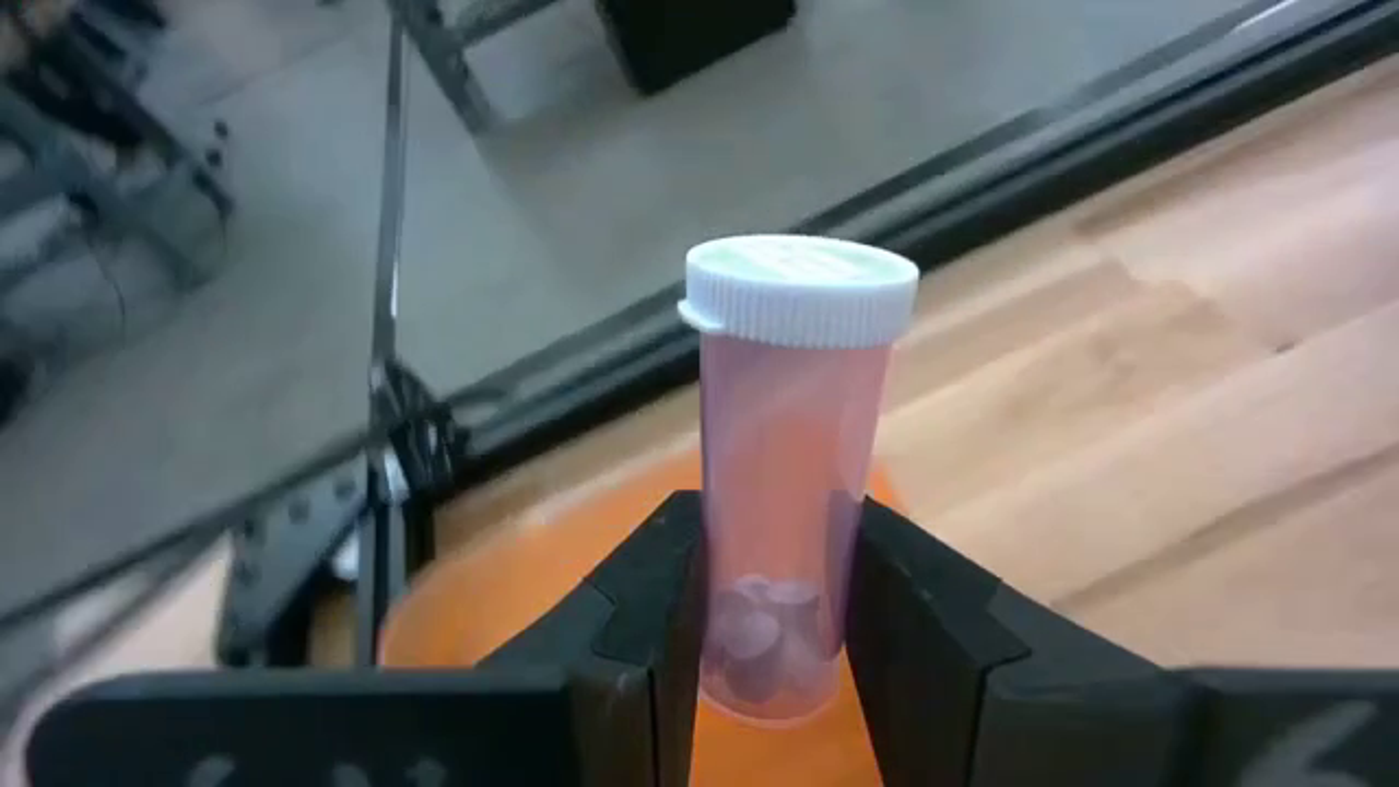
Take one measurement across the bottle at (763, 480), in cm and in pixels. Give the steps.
True span ≈ 6.3 cm
Endpoints: (723, 707), (808, 236)
Apparent span = sqrt((808 - 723)^2 + (707 - 236)^2) = 479 px
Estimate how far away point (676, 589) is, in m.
0.074
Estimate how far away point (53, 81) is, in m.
2.330
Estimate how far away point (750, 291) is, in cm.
7.3
